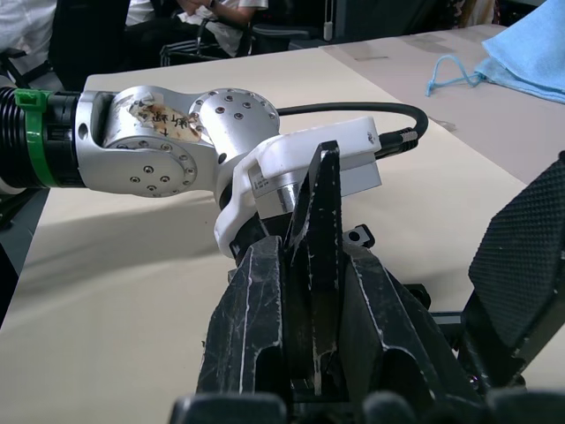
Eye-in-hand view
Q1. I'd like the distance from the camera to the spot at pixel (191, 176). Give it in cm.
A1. It's 21.3 centimeters away.

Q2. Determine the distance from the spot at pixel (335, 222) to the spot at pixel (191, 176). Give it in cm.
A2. Roughly 15.7 centimeters.

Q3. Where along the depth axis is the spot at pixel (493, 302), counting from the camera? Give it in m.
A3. 0.092 meters.

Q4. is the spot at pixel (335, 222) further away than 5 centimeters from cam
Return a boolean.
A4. true

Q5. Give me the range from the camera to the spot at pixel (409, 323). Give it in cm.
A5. 6.2 centimeters or so.

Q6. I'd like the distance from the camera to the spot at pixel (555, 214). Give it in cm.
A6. Roughly 7.2 centimeters from the viewpoint.

